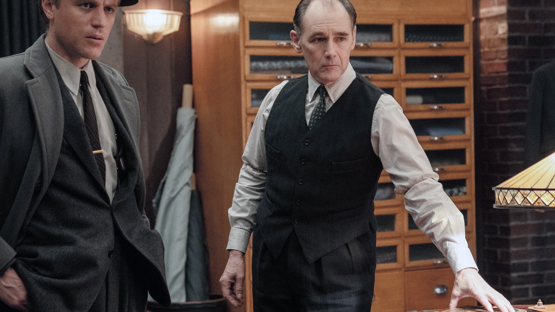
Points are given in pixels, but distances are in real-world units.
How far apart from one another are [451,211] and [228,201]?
2.11 meters

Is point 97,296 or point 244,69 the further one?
point 244,69

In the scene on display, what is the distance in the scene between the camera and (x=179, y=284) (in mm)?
4003

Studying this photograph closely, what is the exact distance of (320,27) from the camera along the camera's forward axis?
6.92 ft

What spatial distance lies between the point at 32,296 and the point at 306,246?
2.50 ft

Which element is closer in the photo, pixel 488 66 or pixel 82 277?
pixel 82 277

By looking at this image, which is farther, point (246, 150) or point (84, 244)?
point (246, 150)

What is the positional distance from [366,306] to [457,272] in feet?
1.19

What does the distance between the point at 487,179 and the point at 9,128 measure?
3.75 m

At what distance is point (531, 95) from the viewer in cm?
434

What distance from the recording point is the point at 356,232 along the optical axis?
2087 mm

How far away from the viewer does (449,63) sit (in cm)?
427

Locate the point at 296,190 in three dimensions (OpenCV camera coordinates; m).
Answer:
(0.06, 0.10, 2.10)

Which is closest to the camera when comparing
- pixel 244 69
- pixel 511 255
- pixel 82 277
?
pixel 82 277

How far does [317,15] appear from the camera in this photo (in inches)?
83.9

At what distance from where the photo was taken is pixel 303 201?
209 cm

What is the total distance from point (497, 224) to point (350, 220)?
295 centimetres

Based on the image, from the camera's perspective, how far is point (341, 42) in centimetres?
214

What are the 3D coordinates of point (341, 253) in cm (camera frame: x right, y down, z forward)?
(18, 28, 206)

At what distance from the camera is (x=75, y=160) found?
1.77 m

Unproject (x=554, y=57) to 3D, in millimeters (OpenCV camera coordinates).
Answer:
(1799, -640, 4706)

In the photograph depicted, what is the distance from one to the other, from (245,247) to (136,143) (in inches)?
20.9

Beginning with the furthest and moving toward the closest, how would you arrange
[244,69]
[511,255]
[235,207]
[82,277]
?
[511,255] → [244,69] → [235,207] → [82,277]
